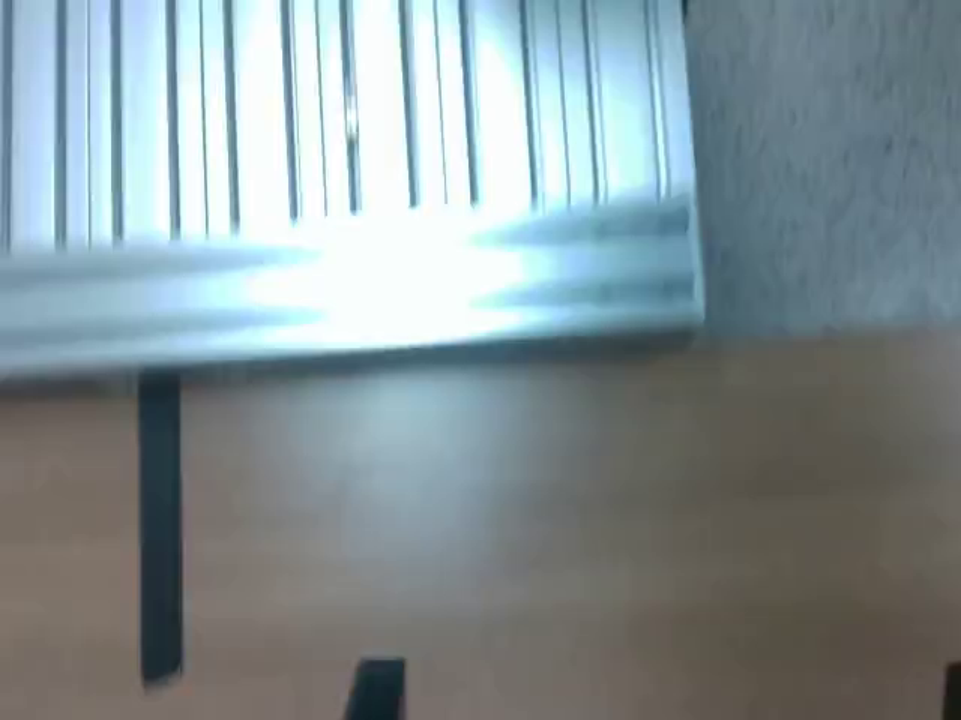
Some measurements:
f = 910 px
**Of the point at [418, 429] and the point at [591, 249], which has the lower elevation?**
point at [418, 429]

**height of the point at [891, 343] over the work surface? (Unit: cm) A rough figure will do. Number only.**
0

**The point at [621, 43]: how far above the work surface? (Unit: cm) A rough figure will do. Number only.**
6

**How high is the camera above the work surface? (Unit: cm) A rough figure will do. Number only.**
49

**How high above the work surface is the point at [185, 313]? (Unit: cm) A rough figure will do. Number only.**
6

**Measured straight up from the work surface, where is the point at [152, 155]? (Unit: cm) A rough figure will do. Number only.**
6

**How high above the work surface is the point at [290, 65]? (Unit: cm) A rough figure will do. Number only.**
5

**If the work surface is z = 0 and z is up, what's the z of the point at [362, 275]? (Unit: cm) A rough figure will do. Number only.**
6

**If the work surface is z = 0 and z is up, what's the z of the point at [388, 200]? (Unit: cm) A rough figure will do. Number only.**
6

